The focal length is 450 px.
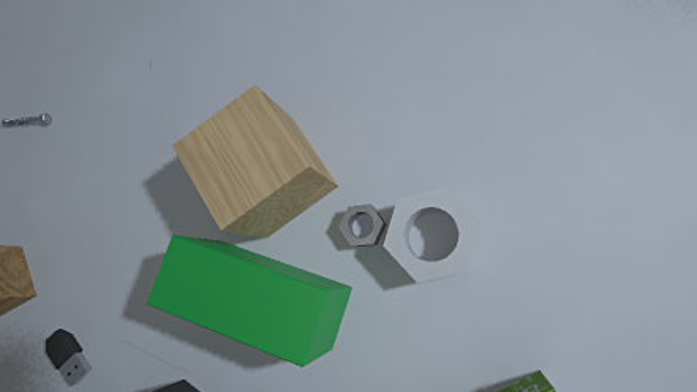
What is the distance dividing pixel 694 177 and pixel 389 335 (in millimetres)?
158

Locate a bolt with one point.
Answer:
(26, 120)

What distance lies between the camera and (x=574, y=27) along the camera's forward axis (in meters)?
0.22

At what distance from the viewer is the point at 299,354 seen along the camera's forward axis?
0.18 meters

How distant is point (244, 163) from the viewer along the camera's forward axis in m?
0.20

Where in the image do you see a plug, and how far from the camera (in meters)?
[67, 356], 0.248 meters

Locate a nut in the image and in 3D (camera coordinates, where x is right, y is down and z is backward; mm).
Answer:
(408,212), at (28, 7, -202)

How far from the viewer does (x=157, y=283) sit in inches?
7.93

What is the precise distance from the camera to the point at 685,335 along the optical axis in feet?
0.60

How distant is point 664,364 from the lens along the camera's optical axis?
0.606 feet

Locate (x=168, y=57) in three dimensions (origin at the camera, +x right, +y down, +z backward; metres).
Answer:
(-0.105, -0.081, -0.273)

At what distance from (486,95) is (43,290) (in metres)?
0.27

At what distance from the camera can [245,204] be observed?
0.19m

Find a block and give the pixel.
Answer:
[250,297]

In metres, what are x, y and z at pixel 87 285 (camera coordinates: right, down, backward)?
(-0.142, 0.049, -0.261)

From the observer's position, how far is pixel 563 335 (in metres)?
0.20
